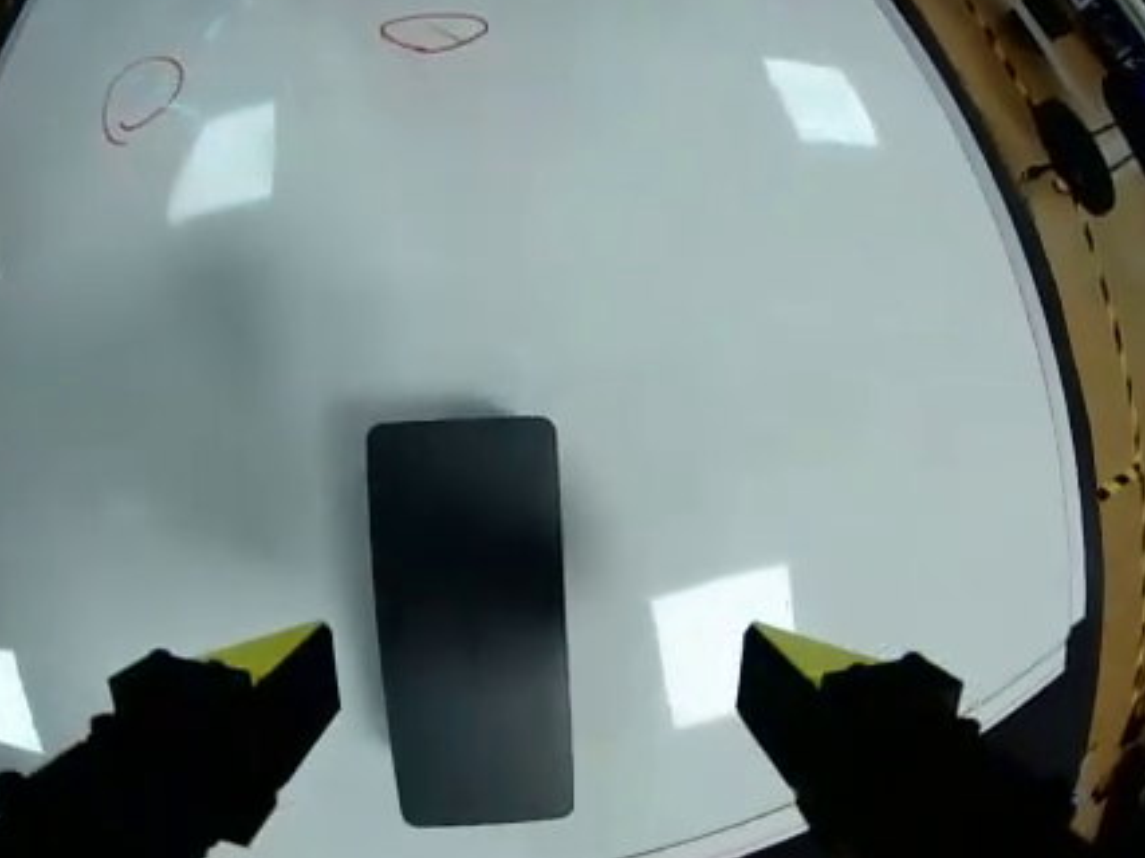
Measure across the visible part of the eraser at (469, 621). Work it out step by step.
Real size ≈ 4.7 cm
Opposite edges: (376, 626), (564, 617)
Size in the image = √((564 − 376)² + (626 − 617)²) = 188 px
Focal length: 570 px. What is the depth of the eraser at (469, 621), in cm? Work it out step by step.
Distance = focal length × real size / size in the image = 570 × 4.7 / 188 = 14.2 cm
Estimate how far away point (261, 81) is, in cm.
18.9
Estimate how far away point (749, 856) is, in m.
0.159
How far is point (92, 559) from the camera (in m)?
0.162
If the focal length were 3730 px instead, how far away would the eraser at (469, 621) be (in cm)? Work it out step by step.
Distance = focal length × real size / size in the image = 3730 × 4.7 / 188 = 93.2 cm
